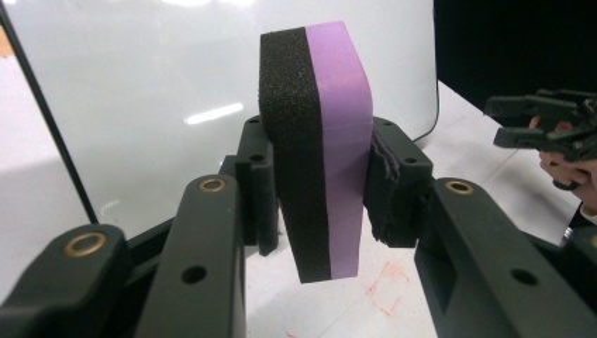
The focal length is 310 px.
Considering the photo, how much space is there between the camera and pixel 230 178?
0.255 feet

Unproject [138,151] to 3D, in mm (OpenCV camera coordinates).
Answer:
(-91, -10, 174)

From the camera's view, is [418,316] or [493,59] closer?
[418,316]

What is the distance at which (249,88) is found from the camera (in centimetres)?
21.6

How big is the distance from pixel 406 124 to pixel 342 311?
22.0 cm

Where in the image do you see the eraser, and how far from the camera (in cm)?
(320, 151), 9.1 cm

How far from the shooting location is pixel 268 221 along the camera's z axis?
82 millimetres

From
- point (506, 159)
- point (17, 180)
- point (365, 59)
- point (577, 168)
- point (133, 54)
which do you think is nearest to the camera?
point (133, 54)

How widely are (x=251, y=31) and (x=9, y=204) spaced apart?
21.2cm

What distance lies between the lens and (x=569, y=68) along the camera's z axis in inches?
29.22

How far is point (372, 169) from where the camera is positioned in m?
0.094

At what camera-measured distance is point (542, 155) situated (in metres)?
0.372

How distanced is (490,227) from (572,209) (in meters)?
0.506

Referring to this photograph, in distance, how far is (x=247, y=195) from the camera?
8.2 cm

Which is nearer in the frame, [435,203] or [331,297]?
[435,203]

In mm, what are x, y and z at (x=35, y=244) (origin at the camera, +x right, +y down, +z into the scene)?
(-179, 51, 206)

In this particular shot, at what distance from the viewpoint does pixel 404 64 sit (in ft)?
1.117

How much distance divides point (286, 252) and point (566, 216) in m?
0.406
